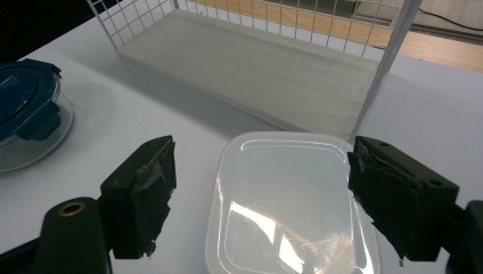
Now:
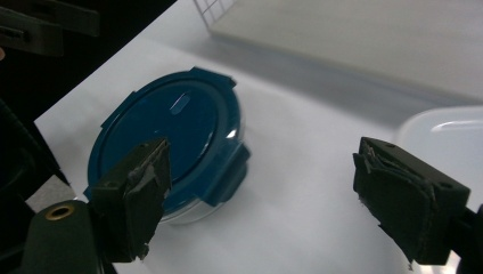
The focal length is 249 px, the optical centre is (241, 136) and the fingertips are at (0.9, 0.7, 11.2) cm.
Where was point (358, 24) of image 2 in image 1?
[237, 64]
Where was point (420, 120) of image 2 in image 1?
[239, 139]
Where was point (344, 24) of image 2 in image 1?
[228, 63]
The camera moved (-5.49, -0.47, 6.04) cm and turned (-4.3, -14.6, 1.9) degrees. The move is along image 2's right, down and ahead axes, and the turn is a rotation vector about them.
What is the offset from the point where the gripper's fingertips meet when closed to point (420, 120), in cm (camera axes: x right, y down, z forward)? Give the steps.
Same point in image 1: (239, 139)
Lens distortion: small
Corrected for the turn = (239, 139) rotated by (4.3, 14.6, -1.9) degrees = (304, 119)
Disparity in x = 304 - 420 = -116 px
Pixels from centre = 304 - 241 = 63 px
Depth = (focal length * move right - pixels from centre * move ahead) / disparity = (249 * (-5.49) - 63 * 6.04) / (-116) = (-1367.01 - 380.52) / (-116) = -1747.53 / (-116) = 15.1 cm
Right of the camera ≈ 11.1 cm
Down from the camera ≈ -1.0 cm
Offset = (right, down, depth) - fingertips = (11.1, -1.0, 15.1) - (0.9, 0.7, 11.2) = (10.2, -1.7, 3.9) cm
Between the fingers? no
